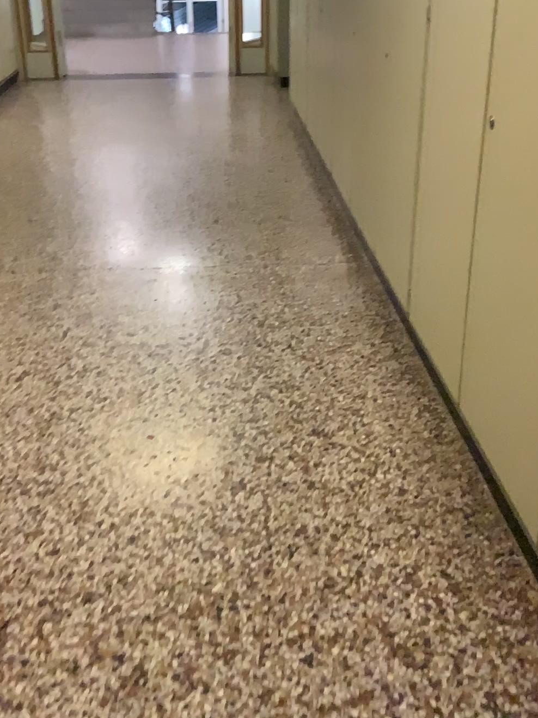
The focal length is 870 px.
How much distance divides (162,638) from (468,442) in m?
1.08

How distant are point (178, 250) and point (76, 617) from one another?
2.40 m

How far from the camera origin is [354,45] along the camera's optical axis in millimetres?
3859

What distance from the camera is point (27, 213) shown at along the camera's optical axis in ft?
15.2

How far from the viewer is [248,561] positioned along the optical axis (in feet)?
7.01

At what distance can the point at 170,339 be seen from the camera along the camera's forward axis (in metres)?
3.25

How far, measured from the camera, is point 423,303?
2.88 meters

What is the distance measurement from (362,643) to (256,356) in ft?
4.56

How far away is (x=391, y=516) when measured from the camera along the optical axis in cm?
229

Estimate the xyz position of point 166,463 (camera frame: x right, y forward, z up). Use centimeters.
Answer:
(-30, 253, -30)

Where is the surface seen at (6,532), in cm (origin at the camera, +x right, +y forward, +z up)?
(-67, 223, -44)

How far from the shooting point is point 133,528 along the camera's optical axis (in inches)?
88.6

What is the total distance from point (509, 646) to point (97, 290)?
2.36 m

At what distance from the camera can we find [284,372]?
301cm

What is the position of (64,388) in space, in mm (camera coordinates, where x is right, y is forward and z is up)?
(-691, 2915, -102)

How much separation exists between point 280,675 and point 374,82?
95.3 inches

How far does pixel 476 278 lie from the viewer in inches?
88.3

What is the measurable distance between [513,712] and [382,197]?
209 centimetres
